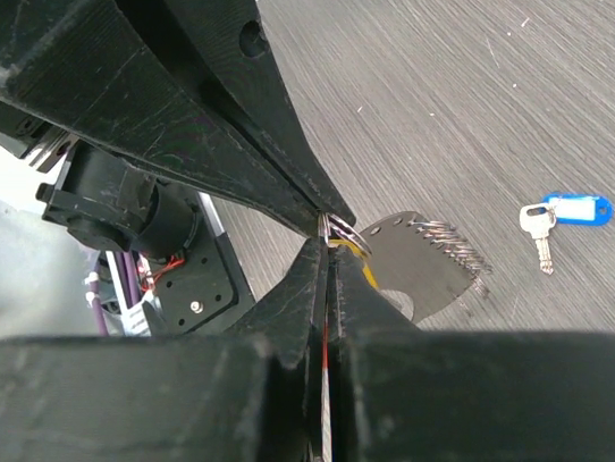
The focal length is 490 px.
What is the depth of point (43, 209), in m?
0.345
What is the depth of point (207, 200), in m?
0.482
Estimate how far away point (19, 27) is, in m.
0.070
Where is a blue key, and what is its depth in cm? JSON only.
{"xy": [582, 209], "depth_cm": 35.4}
